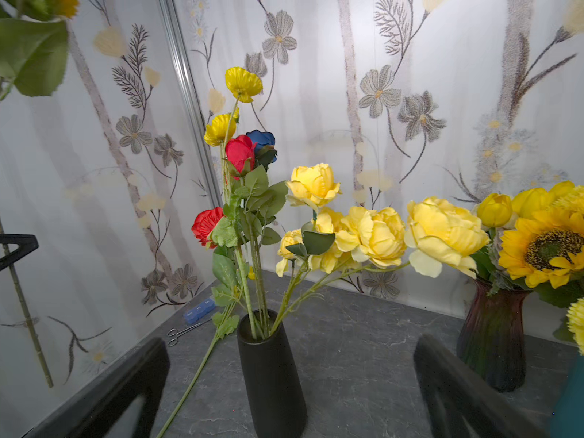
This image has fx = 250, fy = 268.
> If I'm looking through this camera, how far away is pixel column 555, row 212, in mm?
That's 277mm.
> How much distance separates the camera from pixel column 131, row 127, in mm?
The camera is 696mm from pixel column 131, row 127.
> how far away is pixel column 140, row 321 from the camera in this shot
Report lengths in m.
0.756m.
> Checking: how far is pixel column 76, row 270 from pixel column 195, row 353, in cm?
Roughly 35.9cm in a straight line.
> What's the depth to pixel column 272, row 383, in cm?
Approximately 37.9cm.
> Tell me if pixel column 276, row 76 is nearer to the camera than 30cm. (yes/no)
No.
